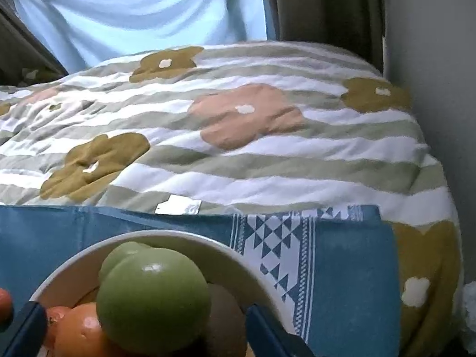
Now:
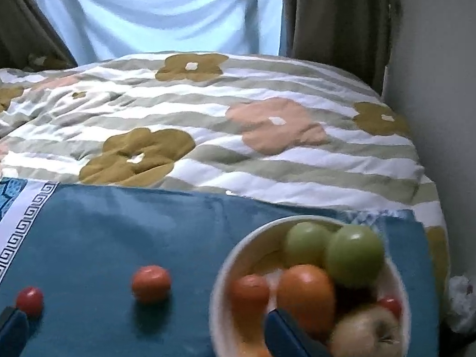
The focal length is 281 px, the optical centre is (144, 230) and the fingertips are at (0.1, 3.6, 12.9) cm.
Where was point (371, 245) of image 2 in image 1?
[175, 284]
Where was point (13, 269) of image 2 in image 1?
out of view
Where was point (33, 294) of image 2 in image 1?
out of view
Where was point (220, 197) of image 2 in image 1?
[91, 210]
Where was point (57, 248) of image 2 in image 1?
out of view
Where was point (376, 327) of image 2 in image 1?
out of view
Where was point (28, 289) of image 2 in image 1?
out of view
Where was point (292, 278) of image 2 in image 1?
[73, 321]
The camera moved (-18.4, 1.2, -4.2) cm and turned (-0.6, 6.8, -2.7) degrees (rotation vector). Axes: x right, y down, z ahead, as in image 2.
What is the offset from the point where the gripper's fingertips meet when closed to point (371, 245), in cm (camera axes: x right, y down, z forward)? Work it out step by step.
Match in image 1: (175, 284)
Lens distortion: too large to triangulate
Depth ≈ 16.0 cm
Right of the camera ≈ 17.2 cm
Down from the camera ≈ 1.1 cm
From the fingertips = (right, down, depth) - fingertips = (17.2, 1.1, 16.0) - (0.1, 3.6, 12.9) = (17.1, -2.5, 3.1) cm
Between the fingers? no
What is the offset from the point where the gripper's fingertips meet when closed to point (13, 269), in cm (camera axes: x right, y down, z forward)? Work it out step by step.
Match in image 1: out of view, so can't triangulate
Depth ≈ 33.0 cm
Right of the camera ≈ -16.8 cm
Down from the camera ≈ 5.0 cm
From the fingertips = (right, down, depth) - fingertips = (-16.8, 5.0, 33.0) - (0.1, 3.6, 12.9) = (-16.9, 1.4, 20.1) cm
Between the fingers? no
